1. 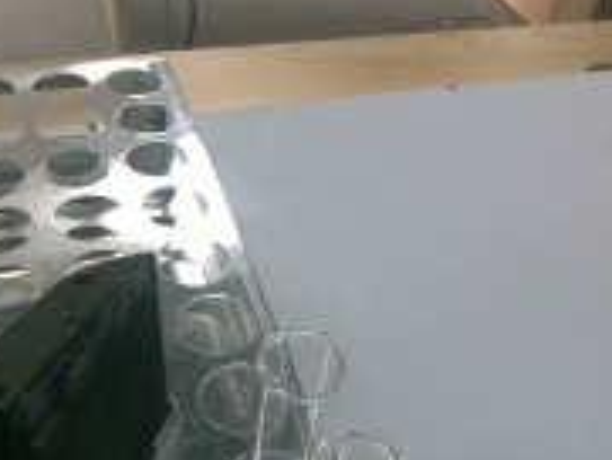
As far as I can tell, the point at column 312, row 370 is 26.5 centimetres from the camera.
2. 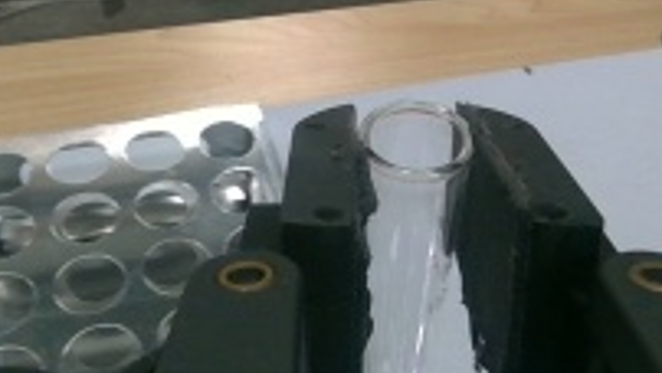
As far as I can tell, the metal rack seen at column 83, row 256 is 20.1 centimetres from the camera.
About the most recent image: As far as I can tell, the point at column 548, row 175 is 8.9 centimetres from the camera.
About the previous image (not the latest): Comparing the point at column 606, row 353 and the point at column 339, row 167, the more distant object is the point at column 339, row 167.
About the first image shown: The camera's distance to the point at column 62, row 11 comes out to 194.8 centimetres.
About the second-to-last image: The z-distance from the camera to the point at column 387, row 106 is 40.7 centimetres.
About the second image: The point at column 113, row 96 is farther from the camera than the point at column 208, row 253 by 17.5 centimetres.
